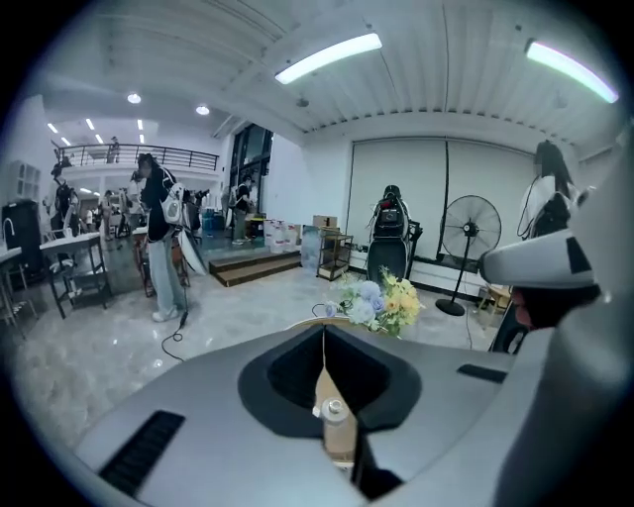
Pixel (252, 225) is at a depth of 3.79 m.
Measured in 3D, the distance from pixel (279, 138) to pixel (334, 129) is 1.71 m.
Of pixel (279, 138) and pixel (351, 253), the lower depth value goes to pixel (351, 253).
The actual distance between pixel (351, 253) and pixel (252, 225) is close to 2.70 m.
